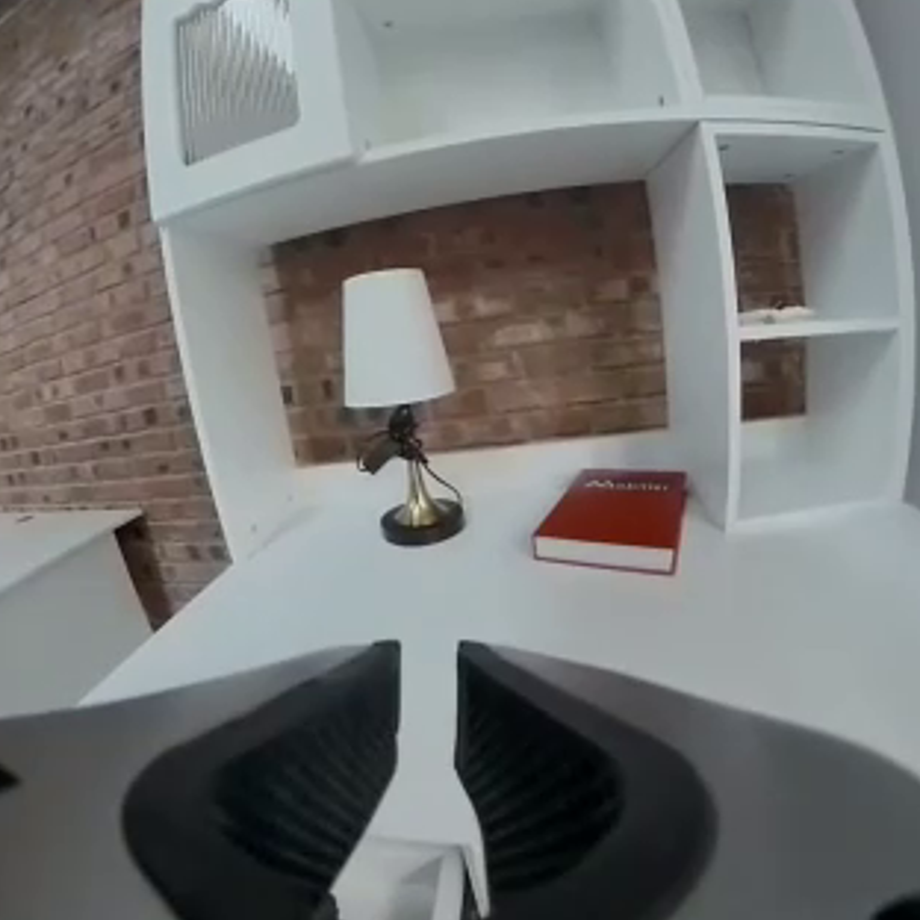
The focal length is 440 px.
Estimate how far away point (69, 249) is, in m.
0.915
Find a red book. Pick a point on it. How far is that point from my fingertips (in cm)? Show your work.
Where the fingertips would meet: pixel (400, 627), depth ≈ 10.7 cm
Red book: pixel (614, 517), depth ≈ 53.7 cm
Forward = object depth - fingertip depth = 53.7 - 10.7 = 43.0 cm
Right of the fingertips ≈ 24.7 cm
Down from the fingertips ≈ 7.3 cm
Straight-line distance = √(forward² + right² + down²) = √(43.0² + 24.7² + 7.3²) = 50.1 cm
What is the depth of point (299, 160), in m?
0.472
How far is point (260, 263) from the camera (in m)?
0.843
